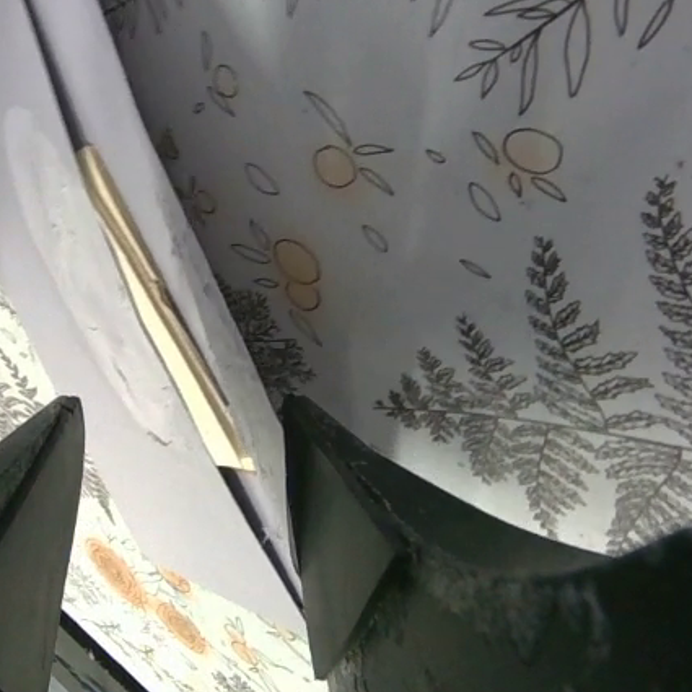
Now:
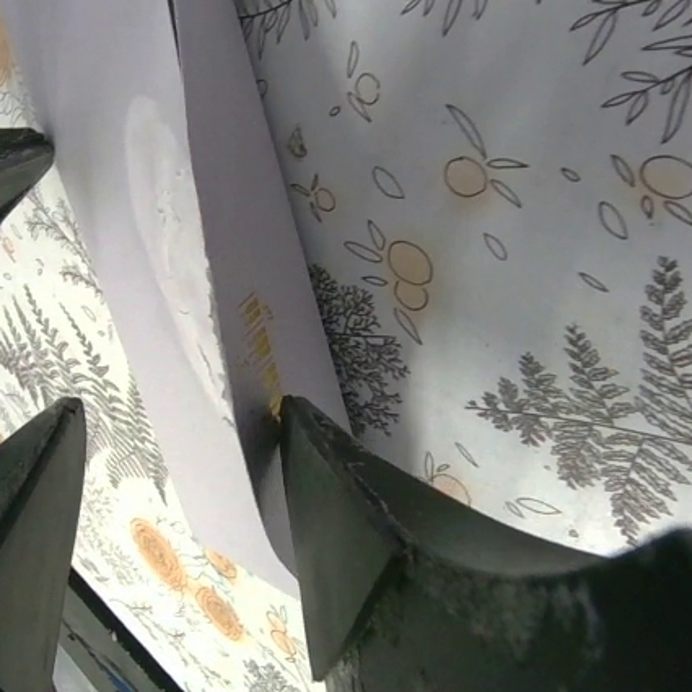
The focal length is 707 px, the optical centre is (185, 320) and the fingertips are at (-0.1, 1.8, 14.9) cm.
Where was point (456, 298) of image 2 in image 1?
[346, 295]
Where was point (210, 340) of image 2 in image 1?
[124, 354]
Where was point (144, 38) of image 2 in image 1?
[7, 46]
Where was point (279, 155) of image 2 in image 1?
[160, 158]
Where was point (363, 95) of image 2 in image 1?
[223, 88]
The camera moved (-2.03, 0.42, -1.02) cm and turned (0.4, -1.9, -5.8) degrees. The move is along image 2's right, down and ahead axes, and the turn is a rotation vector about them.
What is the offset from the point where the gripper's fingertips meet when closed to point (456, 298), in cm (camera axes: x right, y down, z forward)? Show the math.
Same point in image 1: (346, 295)
Lens distortion: small
With the camera's turn undone = (346, 295) rotated by (-0.4, 1.9, 5.8) degrees = (372, 317)
Shift in x = 372 - 456 = -84 px
Pixels from centre = 372 - 185 = 187 px
Depth = (focal length × move right - pixels from centre × move ahead) / shift = (707 × (-2.03) - 187 × (-1.02)) / (-84) = (-1435.21 - (-190.74)) / (-84) = -1244.47 / (-84) = 14.8 cm
Right of the camera = (x - centre x) × depth / focal length = (456 - 185) × 14.8 / 707 = 5.7 cm
Down from the camera = (y - centre y) × depth / focal length = (298 - 320) × 14.8 / 707 = -0.5 cm
Offset = (right, down, depth) - fingertips = (5.7, -0.5, 14.8) - (-0.1, 1.8, 14.9) = (5.8, -2.3, -0.1) cm
Between the fingers? no
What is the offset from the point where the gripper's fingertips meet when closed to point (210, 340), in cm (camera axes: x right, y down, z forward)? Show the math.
Same point in image 1: (124, 354)
Lens distortion: small
With the camera's turn undone = (124, 354) rotated by (-0.4, 1.9, 5.8) degrees = (144, 354)
Shift in x = 144 - 210 = -66 px
Pixels from centre = 144 - 185 = -41 px
Depth = (focal length × move right - pixels from centre × move ahead) / shift = (707 × (-2.03) - (-41) × (-1.02)) / (-66) = (-1435.21 - 41.82) / (-66) = -1477.03 / (-66) = 22.4 cm
Right of the camera = (x - centre x) × depth / focal length = (210 - 185) × 22.4 / 707 = 0.8 cm
Down from the camera = (y - centre y) × depth / focal length = (340 - 320) × 22.4 / 707 = 0.6 cm
Offset = (right, down, depth) - fingertips = (0.8, 0.6, 22.4) - (-0.1, 1.8, 14.9) = (0.9, -1.2, 7.5) cm
Between the fingers? no
